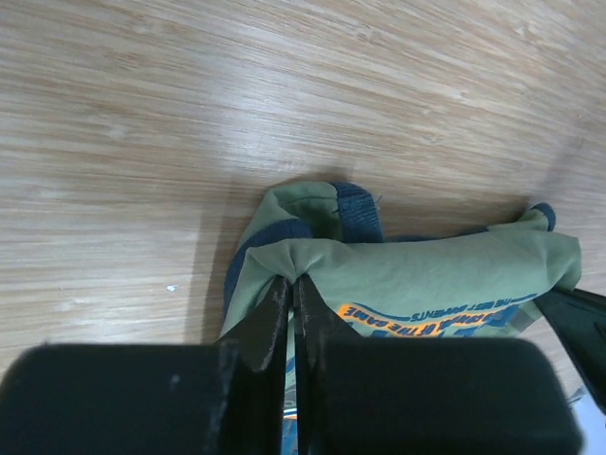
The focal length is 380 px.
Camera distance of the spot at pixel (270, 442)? ~6.9 centimetres.
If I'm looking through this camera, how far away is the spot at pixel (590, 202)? ~30.9 centimetres.
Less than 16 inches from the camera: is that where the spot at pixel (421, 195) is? Yes.
